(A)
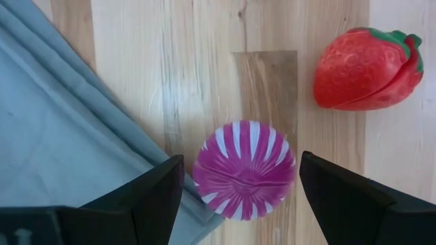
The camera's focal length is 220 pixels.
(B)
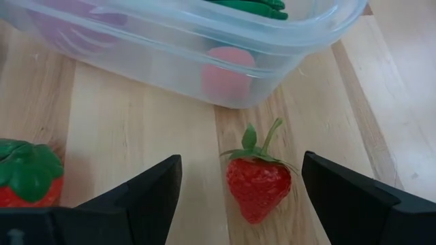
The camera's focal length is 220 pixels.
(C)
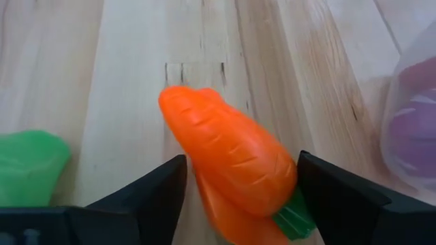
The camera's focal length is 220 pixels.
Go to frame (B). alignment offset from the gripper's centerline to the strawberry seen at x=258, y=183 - Right: 0.8 cm; down: 0.5 cm
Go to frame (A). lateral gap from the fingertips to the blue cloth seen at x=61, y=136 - Left: 10.5 cm
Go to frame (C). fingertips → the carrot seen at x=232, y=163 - 2.4 cm
